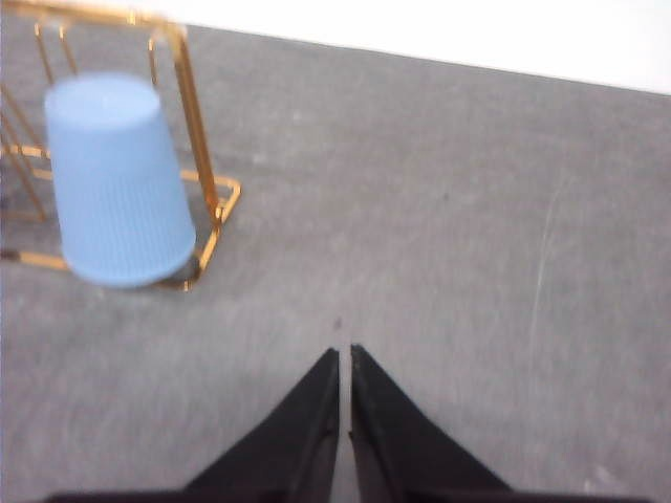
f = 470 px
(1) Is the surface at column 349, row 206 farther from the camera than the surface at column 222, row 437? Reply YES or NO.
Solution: YES
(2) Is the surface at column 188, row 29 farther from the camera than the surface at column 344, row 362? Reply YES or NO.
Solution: YES
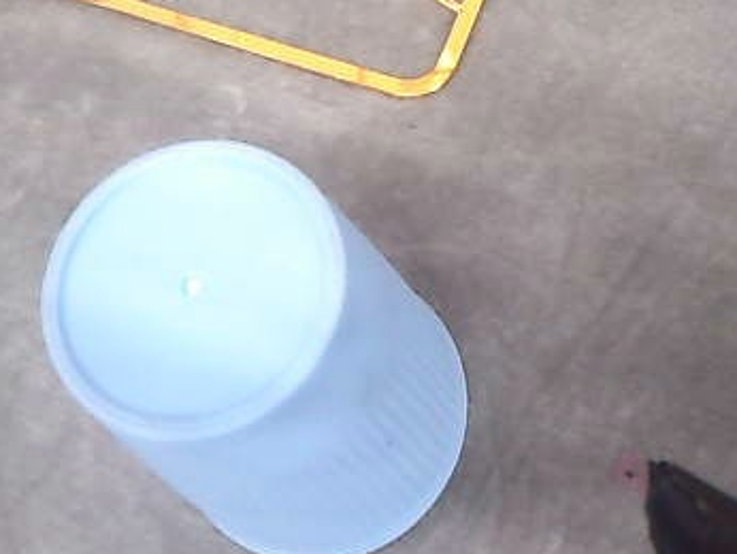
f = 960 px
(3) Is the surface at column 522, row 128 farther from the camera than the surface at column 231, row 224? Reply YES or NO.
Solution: YES
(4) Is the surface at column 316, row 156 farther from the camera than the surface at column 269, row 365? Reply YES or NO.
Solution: YES
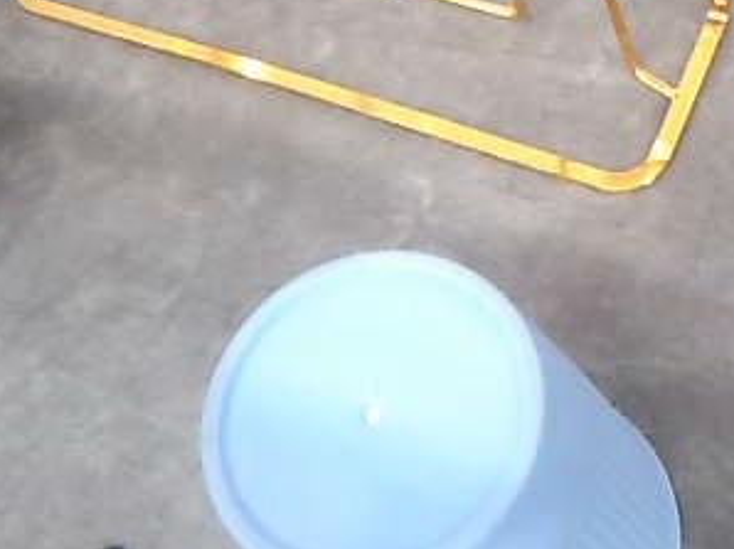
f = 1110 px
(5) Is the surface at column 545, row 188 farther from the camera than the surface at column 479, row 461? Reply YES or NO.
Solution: YES
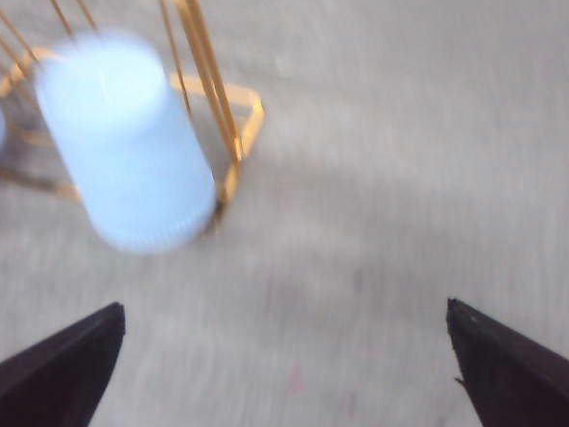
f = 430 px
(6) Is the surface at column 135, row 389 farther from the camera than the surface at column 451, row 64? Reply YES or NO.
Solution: NO
